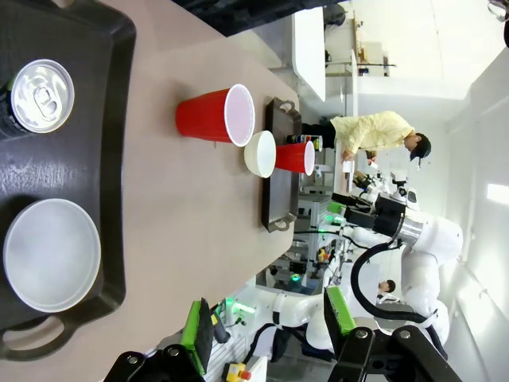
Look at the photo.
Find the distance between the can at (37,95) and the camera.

14.7 centimeters.

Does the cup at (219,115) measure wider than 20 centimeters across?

Nope.

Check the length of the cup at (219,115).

12.8 centimeters.

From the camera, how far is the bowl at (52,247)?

26.7 centimeters.

